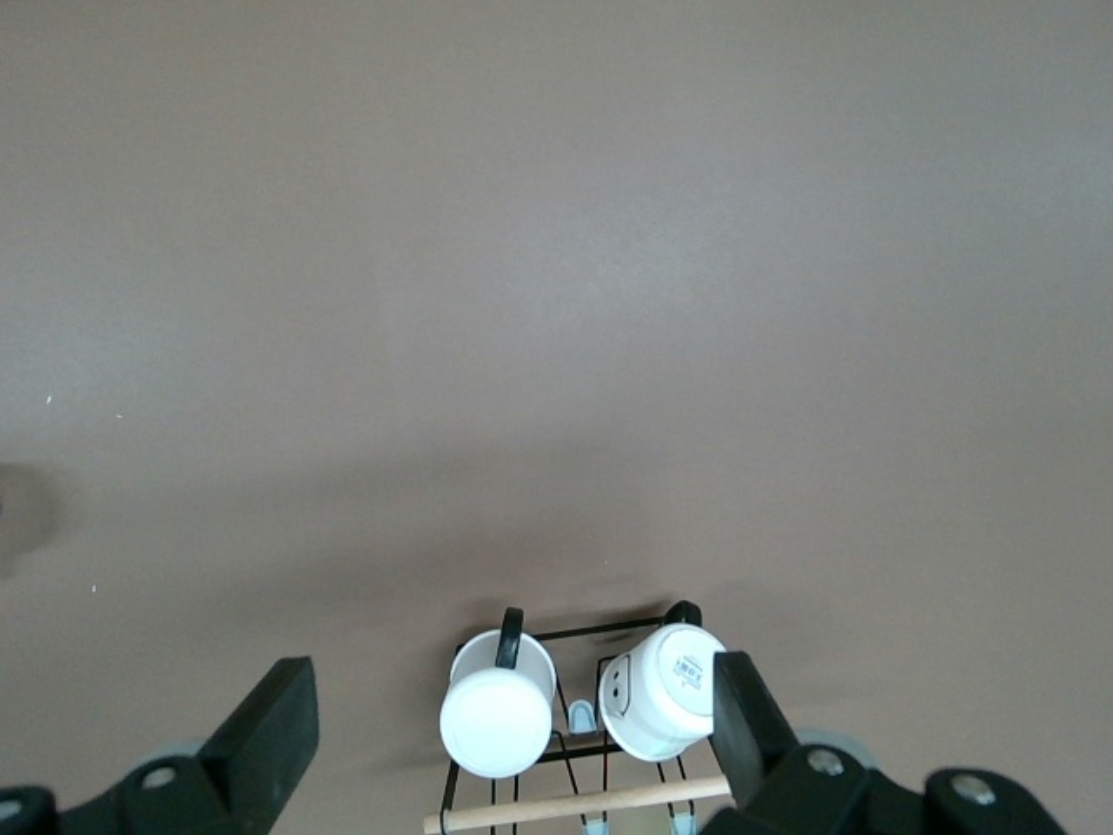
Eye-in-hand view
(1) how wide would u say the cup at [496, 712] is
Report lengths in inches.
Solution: The physical width of the cup at [496, 712] comes out to 3.2 inches.
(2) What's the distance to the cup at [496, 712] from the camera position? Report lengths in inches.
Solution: In this image, the depth of the cup at [496, 712] is roughly 20.4 inches.
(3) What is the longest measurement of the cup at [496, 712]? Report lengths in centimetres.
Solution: Tip to tip, the cup at [496, 712] measures about 12.6 centimetres.
